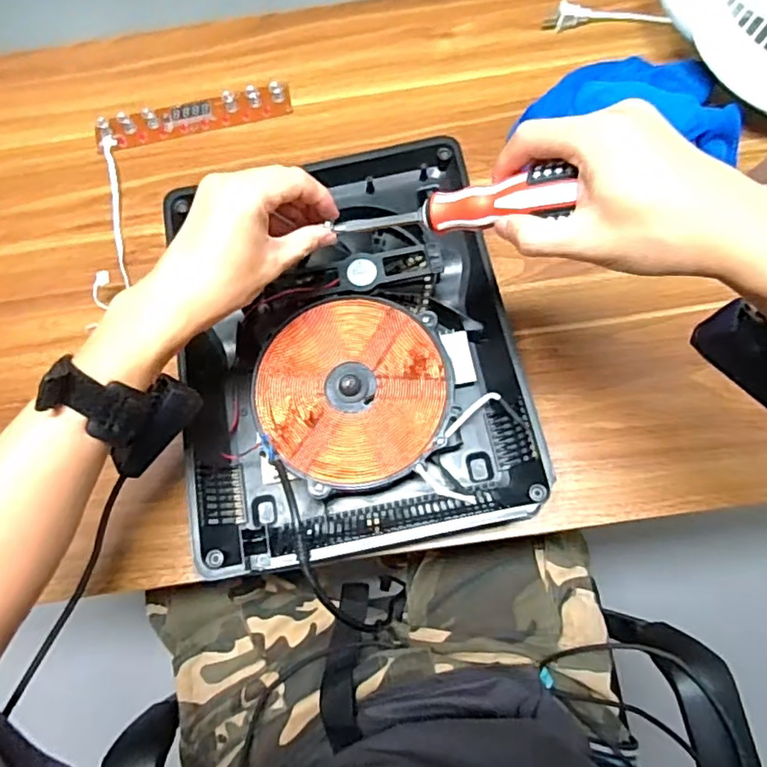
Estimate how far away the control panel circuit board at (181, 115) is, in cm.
62.7
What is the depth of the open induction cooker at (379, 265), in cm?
50.6
